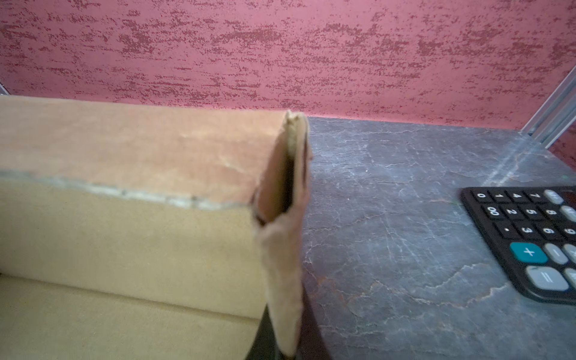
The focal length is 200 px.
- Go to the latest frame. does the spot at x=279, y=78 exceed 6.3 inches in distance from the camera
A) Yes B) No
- A) Yes
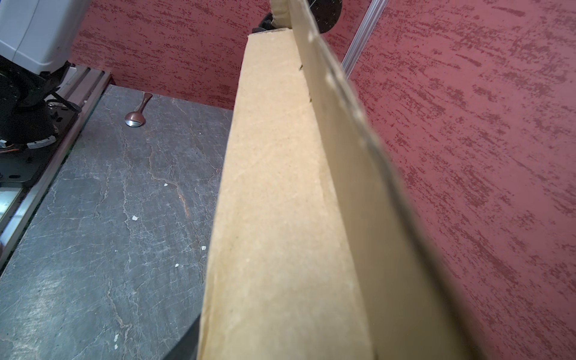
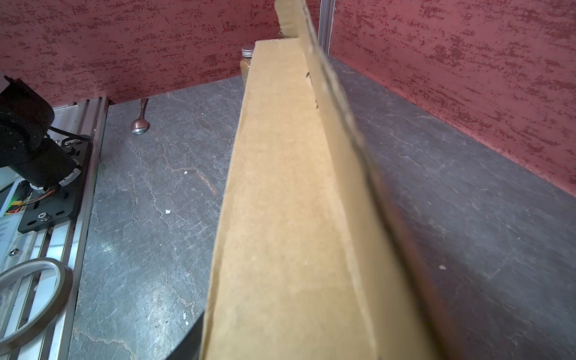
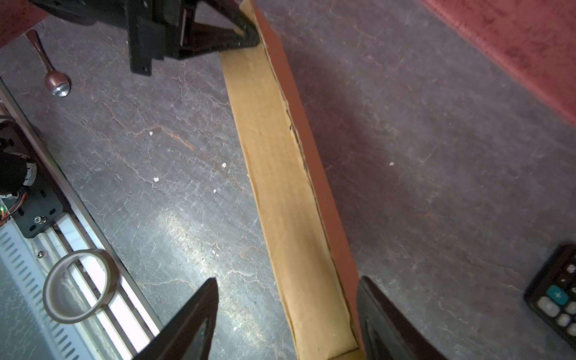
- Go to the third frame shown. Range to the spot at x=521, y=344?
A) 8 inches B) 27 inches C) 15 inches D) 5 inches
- A) 8 inches
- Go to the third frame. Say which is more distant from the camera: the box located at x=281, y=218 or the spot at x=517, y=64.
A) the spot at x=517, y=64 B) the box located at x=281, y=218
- A) the spot at x=517, y=64
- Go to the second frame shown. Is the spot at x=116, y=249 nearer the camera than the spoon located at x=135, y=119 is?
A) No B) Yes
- B) Yes
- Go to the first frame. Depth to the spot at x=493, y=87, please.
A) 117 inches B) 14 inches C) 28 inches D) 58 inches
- B) 14 inches
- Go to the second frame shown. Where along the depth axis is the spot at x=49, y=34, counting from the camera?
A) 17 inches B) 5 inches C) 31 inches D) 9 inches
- D) 9 inches
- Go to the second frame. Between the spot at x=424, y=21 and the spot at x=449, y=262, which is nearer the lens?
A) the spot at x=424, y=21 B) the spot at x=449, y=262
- B) the spot at x=449, y=262
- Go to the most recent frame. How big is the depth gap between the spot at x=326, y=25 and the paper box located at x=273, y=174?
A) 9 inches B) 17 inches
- A) 9 inches
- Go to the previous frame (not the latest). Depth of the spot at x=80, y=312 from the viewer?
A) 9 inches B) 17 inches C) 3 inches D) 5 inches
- A) 9 inches
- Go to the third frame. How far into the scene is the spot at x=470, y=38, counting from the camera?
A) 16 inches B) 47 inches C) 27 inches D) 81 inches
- A) 16 inches
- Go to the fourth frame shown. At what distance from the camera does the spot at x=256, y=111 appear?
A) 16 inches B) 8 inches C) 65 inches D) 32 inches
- B) 8 inches
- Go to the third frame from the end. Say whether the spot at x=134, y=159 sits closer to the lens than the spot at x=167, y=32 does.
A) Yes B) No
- A) Yes
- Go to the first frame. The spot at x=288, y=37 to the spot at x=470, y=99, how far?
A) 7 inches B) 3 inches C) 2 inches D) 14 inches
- D) 14 inches
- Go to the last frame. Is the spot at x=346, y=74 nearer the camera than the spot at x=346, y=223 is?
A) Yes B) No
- B) No
